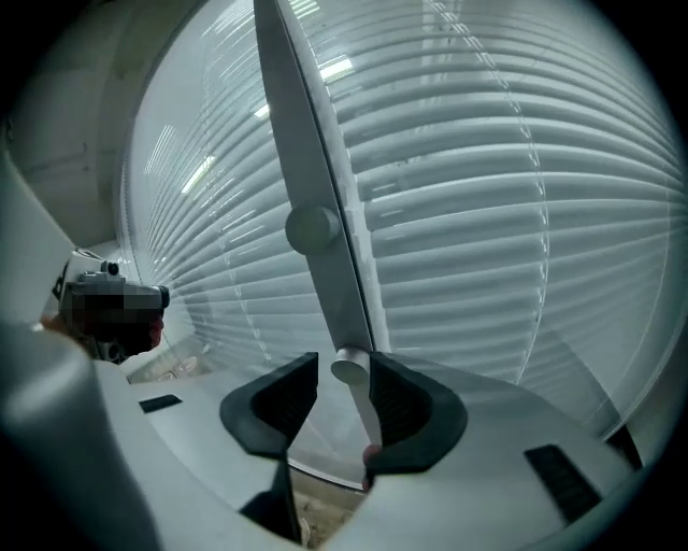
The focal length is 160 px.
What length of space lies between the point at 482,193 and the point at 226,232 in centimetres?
29.5

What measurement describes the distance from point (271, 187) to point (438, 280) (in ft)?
0.614

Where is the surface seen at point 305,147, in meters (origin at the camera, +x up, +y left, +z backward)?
(0.094, 0.027, -0.103)

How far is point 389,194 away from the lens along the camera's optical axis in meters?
0.117

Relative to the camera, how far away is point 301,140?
4.02 inches

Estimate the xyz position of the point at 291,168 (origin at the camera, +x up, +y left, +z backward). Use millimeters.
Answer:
(79, 37, -108)

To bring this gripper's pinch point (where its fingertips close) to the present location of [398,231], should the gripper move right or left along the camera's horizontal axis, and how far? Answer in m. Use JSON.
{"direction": "right", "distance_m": 0.053}

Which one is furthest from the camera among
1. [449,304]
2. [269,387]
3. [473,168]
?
[449,304]

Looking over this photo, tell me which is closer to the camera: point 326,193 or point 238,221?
point 326,193

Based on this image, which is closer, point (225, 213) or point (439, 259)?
point (439, 259)

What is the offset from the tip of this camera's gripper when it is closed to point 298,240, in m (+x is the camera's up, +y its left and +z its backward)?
(0.076, 0.023, -0.004)

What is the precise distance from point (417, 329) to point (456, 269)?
0.217 feet

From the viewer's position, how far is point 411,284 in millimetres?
132

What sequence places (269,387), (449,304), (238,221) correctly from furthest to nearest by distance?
(238,221)
(449,304)
(269,387)

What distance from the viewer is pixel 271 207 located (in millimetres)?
162

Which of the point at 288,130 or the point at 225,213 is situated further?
the point at 225,213

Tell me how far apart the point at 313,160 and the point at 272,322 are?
0.204 m

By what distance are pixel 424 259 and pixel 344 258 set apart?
66 mm

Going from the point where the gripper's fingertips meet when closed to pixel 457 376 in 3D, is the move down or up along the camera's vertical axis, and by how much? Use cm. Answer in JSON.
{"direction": "down", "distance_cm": 5.7}

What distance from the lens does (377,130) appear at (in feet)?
0.342

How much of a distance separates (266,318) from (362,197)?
20.3 centimetres

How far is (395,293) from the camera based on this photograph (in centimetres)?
13.9

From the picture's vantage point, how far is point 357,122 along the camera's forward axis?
0.348ft

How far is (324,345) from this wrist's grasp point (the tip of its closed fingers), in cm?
9.4

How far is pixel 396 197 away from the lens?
4.60 inches

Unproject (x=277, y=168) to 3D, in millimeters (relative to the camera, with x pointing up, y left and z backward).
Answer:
(109, 66, -146)

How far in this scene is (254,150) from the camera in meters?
0.147
